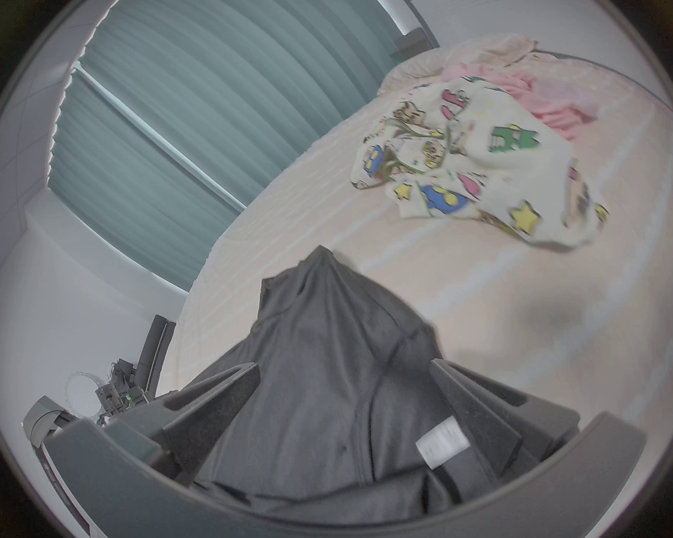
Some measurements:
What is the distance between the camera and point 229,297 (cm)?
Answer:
45.3 cm
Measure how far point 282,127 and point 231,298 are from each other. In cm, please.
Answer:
129.8 cm
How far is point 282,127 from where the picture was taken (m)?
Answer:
1.127 m
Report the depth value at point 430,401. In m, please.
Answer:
0.103 m
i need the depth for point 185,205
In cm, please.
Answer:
137.7 cm
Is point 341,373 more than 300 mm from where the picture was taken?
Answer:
No
